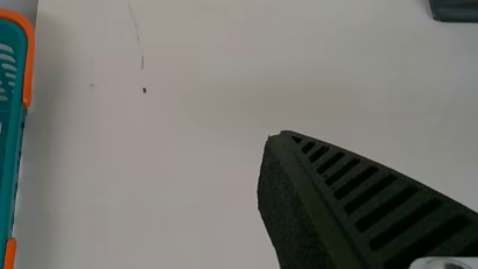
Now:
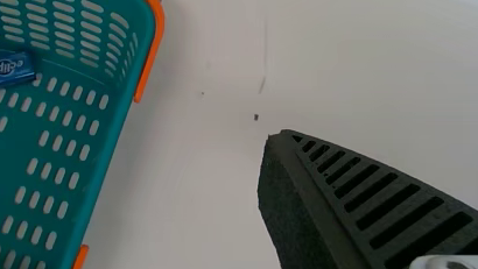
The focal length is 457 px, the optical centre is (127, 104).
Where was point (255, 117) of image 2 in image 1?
[144, 91]
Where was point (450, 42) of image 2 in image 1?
out of view
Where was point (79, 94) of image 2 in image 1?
[0, 129]
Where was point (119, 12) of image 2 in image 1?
[0, 40]
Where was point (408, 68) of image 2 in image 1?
[262, 9]
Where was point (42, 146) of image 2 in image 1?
out of view
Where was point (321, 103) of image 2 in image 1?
[197, 61]
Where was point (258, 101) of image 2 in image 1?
[143, 78]
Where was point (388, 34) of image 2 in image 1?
out of view
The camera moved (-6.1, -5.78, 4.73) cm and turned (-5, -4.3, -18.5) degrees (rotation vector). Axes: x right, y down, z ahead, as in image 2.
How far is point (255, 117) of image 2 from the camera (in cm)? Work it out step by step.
In image 1: (144, 91)
Lens distortion: small
Corrected for the turn = (144, 91) rotated by (5, 4.3, 18.5) degrees = (188, 63)
Disparity in x = 188 - 255 = -67 px
Pixels from centre = 188 - 127 = 61 px
Depth = (focal length · move right - pixels from centre · move ahead) / disparity = (457 · (-6.1) - 61 · 4.73) / (-67) = (-2787.7 - 288.53) / (-67) = -3076.23 / (-67) = 45.9 cm
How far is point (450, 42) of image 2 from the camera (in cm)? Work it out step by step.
In image 1: out of view, so can't triangulate
Depth by eye ≈ 49.9 cm
